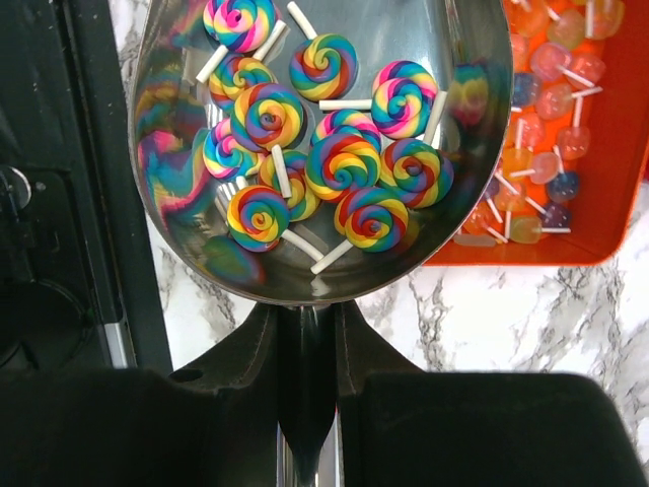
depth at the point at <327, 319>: 112 mm
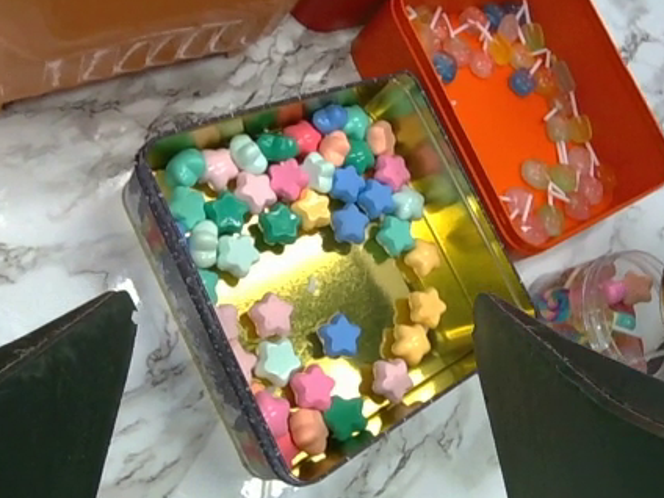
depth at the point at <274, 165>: 340 mm
